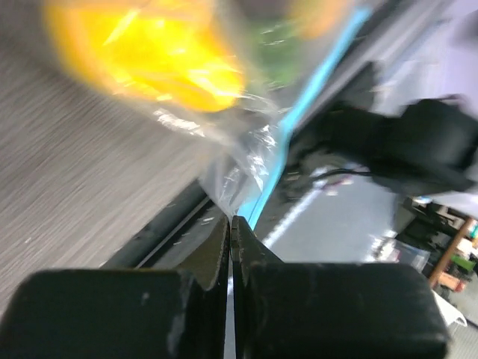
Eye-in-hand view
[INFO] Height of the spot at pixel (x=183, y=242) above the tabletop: 0 mm
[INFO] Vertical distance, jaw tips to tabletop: 102 mm
